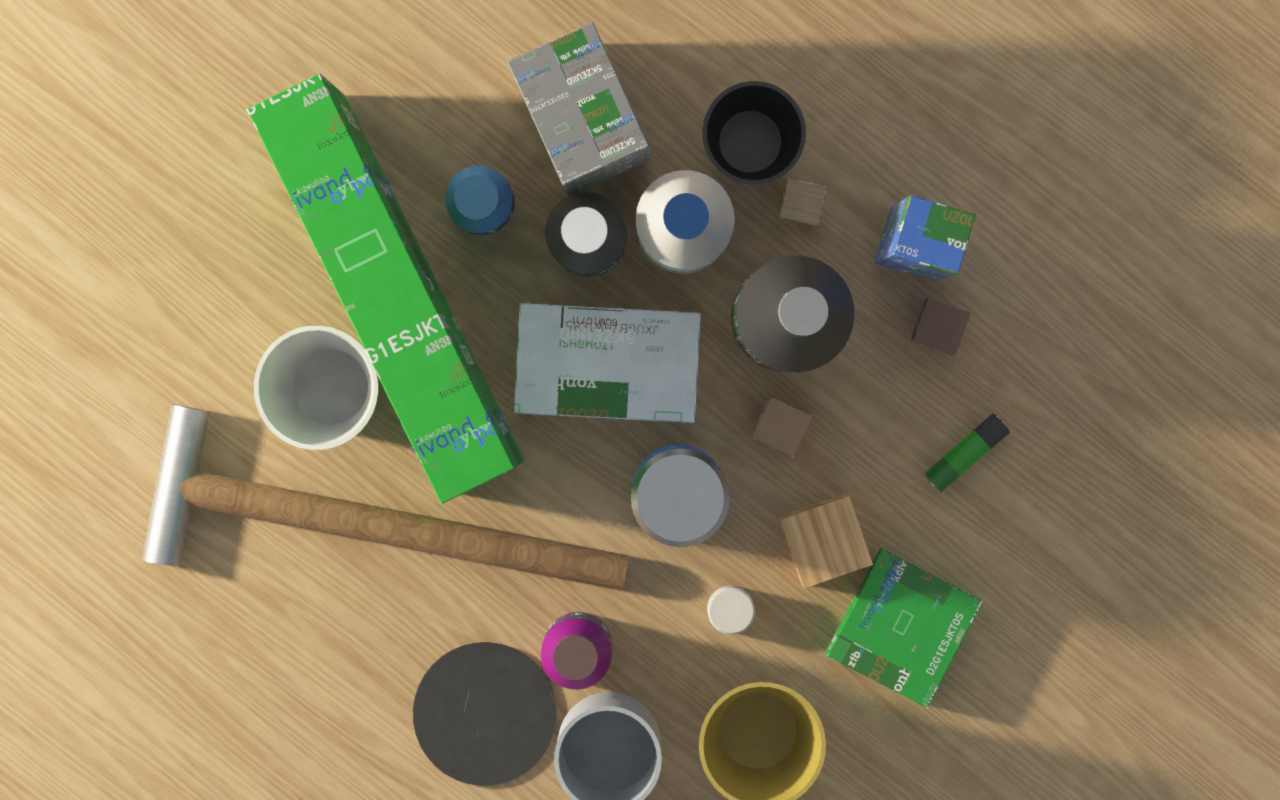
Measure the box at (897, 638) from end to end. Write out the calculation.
Actual span ≈ 8.3 cm
Endpoints: (876, 680), (931, 574)
Span in pixels = √((931 − 876)² + (680 − 574)²) = 119 px
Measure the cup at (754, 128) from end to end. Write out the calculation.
Actual span ≈ 7.4 cm
Endpoints: (754, 81), (754, 184)
Span in pixels = 184 − 81 = 103 px
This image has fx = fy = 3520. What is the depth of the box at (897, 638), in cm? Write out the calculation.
Distance from the camera = focal length × actual span ÷ span in pixels = 3520 × 8.3 ÷ 119 = 245.5 cm
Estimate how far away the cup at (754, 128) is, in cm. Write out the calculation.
Distance from the camera = focal length × actual span ÷ span in pixels = 3520 × 7.4 ÷ 103 = 252.9 cm
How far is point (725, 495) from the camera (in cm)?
234.9
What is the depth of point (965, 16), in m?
2.466
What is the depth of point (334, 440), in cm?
236.6
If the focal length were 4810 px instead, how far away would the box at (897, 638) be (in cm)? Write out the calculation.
Distance from the camera = focal length × actual span ÷ span in pixels = 4810 × 8.3 ÷ 119 = 335.5 cm
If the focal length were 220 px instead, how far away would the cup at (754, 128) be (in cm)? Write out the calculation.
Distance from the camera = focal length × actual span ÷ span in pixels = 220 × 7.4 ÷ 103 = 15.8 cm
